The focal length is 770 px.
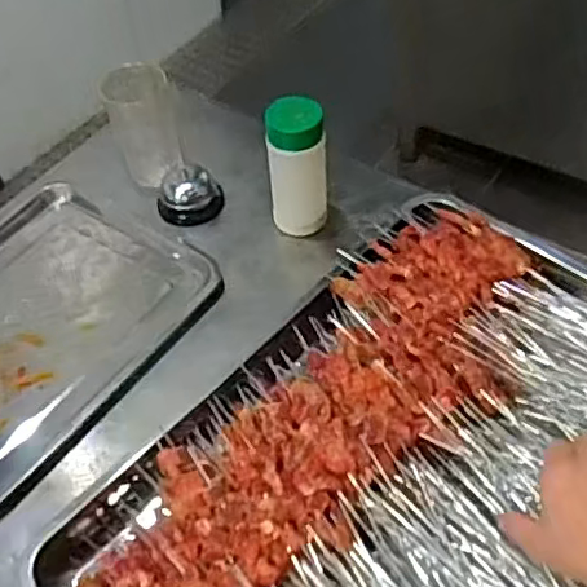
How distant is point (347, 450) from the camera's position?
2.096 ft

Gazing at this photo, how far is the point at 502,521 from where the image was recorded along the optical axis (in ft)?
2.023

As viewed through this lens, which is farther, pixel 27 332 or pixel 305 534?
pixel 27 332

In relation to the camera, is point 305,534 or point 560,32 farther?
point 560,32

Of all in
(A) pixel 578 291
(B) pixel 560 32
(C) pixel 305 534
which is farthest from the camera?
(B) pixel 560 32

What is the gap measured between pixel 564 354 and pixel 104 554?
0.460 meters

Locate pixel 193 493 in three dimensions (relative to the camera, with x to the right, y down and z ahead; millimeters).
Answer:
(-83, 167, 630)

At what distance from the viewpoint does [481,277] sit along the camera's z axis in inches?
29.99

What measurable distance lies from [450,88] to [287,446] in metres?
1.457

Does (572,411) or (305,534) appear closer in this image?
(305,534)

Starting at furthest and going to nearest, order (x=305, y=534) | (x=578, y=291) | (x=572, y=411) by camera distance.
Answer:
(x=578, y=291) → (x=572, y=411) → (x=305, y=534)

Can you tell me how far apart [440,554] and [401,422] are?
112mm

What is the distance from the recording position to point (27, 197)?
3.132 feet

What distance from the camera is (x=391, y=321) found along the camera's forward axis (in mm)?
725

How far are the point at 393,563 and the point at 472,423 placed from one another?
140 millimetres

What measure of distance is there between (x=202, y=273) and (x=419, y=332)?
11.05 inches

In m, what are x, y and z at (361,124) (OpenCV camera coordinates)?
(0.178, -0.436, 2.054)

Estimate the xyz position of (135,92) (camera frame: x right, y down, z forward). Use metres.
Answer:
(-0.185, -0.232, 0.921)

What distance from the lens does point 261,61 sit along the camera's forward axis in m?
2.501

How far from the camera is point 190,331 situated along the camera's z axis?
0.827 m

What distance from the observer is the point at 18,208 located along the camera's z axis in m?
0.948

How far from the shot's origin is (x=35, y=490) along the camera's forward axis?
71.8 cm

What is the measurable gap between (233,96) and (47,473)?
195.1 centimetres
